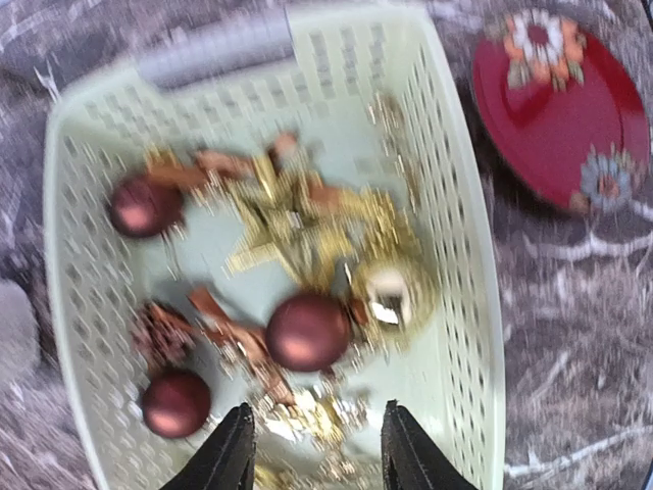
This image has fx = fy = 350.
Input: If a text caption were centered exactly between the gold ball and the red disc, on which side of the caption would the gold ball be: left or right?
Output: Left
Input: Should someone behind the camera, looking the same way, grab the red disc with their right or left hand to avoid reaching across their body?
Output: Right
